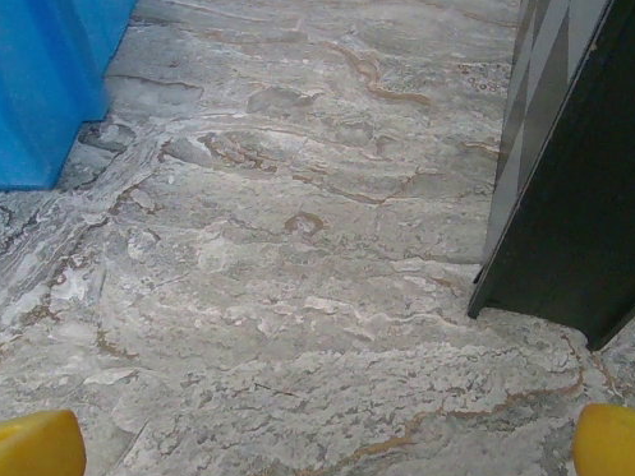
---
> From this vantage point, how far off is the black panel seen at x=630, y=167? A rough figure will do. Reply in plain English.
The z-distance from the camera to the black panel seen at x=630, y=167 is 108 mm.
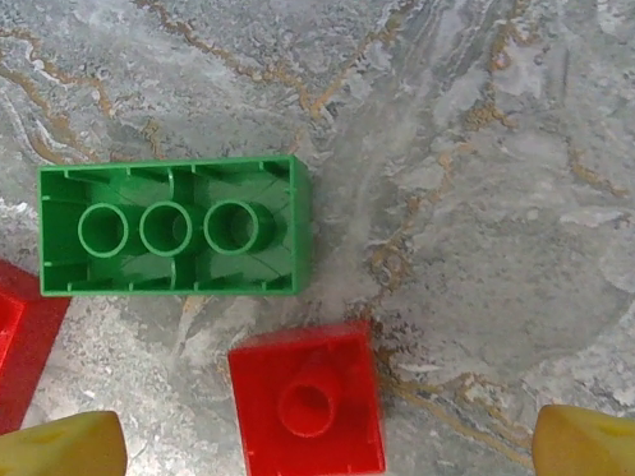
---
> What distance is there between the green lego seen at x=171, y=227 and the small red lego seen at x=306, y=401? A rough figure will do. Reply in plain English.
In the real scene, the green lego seen at x=171, y=227 and the small red lego seen at x=306, y=401 are separated by 55 mm, point to point.
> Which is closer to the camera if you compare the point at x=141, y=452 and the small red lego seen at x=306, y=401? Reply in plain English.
Between the point at x=141, y=452 and the small red lego seen at x=306, y=401, the one more in the foreground is the small red lego seen at x=306, y=401.
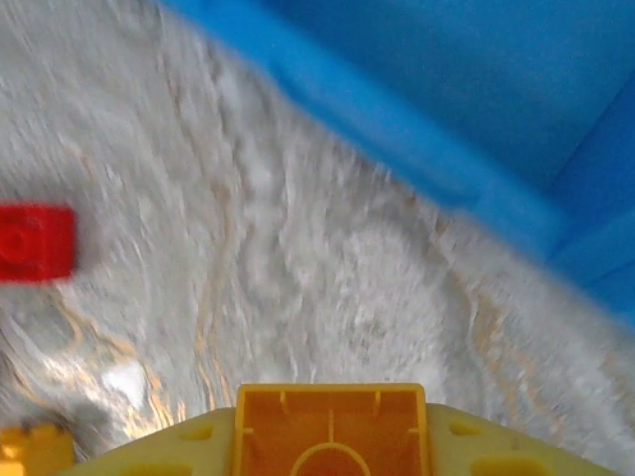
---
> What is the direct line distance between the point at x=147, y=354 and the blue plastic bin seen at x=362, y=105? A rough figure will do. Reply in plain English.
The actual distance between the point at x=147, y=354 and the blue plastic bin seen at x=362, y=105 is close to 141 mm.
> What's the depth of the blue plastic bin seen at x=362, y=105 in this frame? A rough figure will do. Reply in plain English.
From the lens, the blue plastic bin seen at x=362, y=105 is about 150 mm away.
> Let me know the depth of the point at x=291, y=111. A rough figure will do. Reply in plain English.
Along the camera's viewing axis, the point at x=291, y=111 is 208 mm out.
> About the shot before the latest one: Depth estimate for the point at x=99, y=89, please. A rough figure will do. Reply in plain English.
The image puts the point at x=99, y=89 at a depth of 143 mm.
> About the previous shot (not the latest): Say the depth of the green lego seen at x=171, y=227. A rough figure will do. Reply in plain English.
The green lego seen at x=171, y=227 appears at a camera distance of 128 mm.
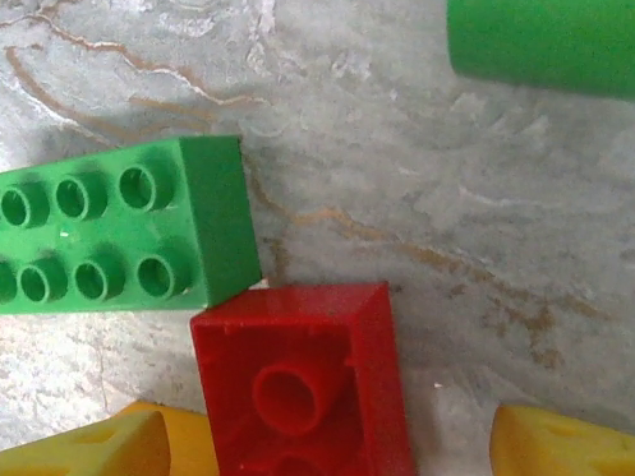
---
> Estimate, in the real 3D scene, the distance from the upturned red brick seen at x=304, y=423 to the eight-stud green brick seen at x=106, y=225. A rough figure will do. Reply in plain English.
The direct distance between the upturned red brick seen at x=304, y=423 and the eight-stud green brick seen at x=106, y=225 works out to 53 mm.
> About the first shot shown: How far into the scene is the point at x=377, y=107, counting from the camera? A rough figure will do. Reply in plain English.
As far as I can tell, the point at x=377, y=107 is 238 mm from the camera.
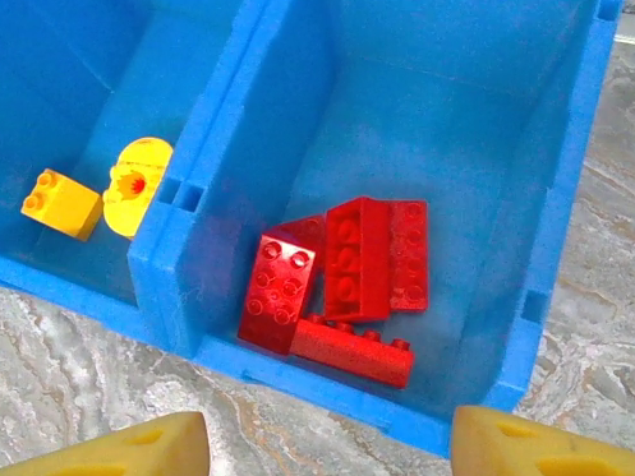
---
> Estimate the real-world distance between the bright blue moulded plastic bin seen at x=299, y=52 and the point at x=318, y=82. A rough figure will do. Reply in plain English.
The segment joining the bright blue moulded plastic bin seen at x=299, y=52 and the point at x=318, y=82 has a length of 45 mm.
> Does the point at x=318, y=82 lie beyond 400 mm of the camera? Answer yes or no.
no
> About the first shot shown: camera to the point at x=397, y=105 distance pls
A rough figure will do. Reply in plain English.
The image puts the point at x=397, y=105 at a depth of 239 mm.
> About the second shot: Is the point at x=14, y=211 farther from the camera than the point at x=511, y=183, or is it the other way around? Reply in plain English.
Comparing how far the point at x=14, y=211 and the point at x=511, y=183 are from the camera, the farther is the point at x=14, y=211.
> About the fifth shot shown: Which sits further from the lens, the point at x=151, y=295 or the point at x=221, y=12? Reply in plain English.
For the point at x=221, y=12 versus the point at x=151, y=295, the deeper object is the point at x=221, y=12.
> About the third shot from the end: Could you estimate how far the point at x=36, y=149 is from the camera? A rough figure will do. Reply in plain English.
The point at x=36, y=149 is at a depth of 222 mm.
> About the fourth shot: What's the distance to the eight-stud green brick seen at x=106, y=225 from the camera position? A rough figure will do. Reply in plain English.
The image puts the eight-stud green brick seen at x=106, y=225 at a depth of 97 mm.
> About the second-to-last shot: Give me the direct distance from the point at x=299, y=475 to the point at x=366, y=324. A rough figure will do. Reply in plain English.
The vector from the point at x=299, y=475 to the point at x=366, y=324 has a length of 34 mm.
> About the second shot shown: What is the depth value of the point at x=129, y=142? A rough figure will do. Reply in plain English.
The image puts the point at x=129, y=142 at a depth of 142 mm.
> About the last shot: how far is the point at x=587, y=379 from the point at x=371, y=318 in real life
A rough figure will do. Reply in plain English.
Between the point at x=371, y=318 and the point at x=587, y=379, the distance is 129 mm.
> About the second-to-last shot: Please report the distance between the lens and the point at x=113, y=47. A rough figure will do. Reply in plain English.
Along the camera's viewing axis, the point at x=113, y=47 is 112 mm out.
